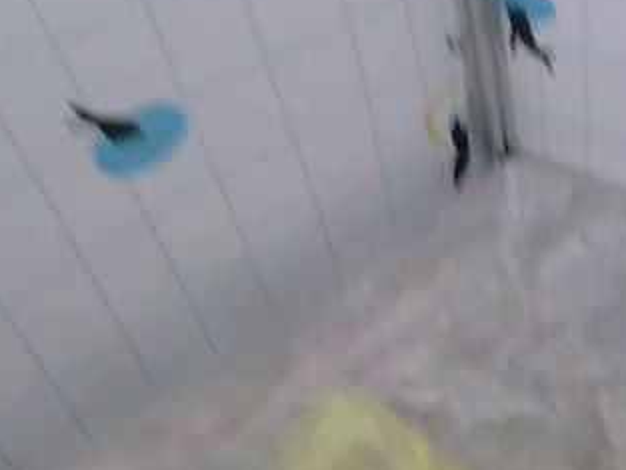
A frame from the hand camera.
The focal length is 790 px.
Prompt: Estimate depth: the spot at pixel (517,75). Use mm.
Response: It's about 837 millimeters away.

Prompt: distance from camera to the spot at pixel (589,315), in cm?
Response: 63.0 centimeters from the camera.

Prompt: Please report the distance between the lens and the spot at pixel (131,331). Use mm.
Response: Around 720 millimeters.

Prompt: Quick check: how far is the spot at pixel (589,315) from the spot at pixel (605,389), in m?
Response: About 0.083 meters, straight-line.

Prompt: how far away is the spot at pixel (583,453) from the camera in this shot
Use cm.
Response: 52.5 centimeters or so.

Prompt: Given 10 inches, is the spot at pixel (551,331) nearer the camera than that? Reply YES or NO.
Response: NO

